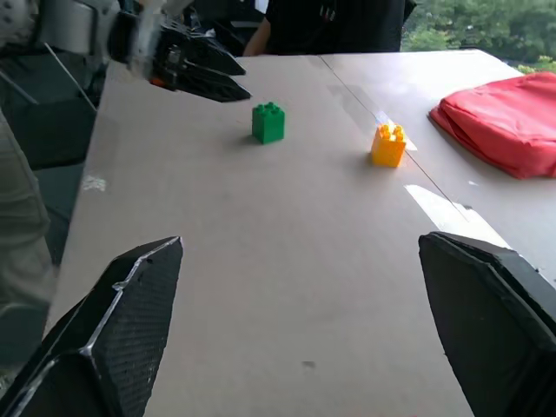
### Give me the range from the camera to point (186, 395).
21.6 cm

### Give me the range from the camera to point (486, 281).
6.9 cm

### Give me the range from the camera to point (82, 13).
27.7 cm

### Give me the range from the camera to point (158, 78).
31.6 cm

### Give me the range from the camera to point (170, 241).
9.4 cm

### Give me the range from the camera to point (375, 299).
27.1 cm

